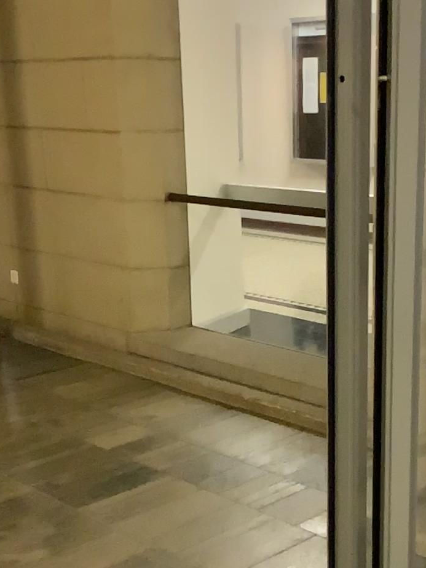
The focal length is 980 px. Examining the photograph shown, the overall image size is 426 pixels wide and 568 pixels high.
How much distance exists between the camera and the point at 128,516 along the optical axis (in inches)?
143

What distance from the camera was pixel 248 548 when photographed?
333cm

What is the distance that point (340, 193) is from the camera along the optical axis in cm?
190

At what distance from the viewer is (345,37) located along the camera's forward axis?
5.96ft

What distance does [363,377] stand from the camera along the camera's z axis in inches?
76.4

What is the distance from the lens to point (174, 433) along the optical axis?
4472 mm

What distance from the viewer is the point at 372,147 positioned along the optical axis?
1.85 m

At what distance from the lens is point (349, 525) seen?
200 cm
